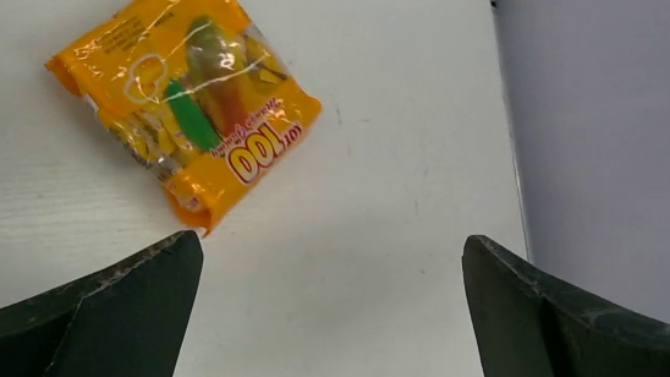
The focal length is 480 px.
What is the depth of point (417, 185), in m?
0.530
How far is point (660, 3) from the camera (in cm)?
53.8
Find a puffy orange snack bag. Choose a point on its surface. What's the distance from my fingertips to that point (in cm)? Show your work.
Where the fingertips would meet: at (329, 244), depth ~ 14.9 cm
Puffy orange snack bag: at (180, 76), depth ~ 32.7 cm
Ahead = object depth - fingertip depth = 32.7 - 14.9 = 17.8 cm
Right of the fingertips ~ -10.8 cm
Down from the fingertips ~ -9.5 cm
Straight-line distance = sqrt(ahead**2 + right**2 + down**2) = sqrt(17.8**2 + (-10.8)**2 + (-9.5)**2) = 22.9 cm
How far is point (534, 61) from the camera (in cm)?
66.8
